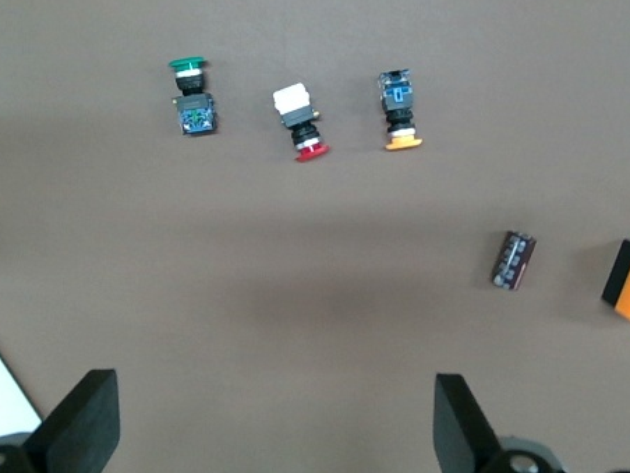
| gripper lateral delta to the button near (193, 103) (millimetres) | 116 left |
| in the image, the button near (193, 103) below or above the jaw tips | above |
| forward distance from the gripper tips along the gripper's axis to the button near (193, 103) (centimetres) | 42.0 |
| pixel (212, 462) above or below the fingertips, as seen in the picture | below |
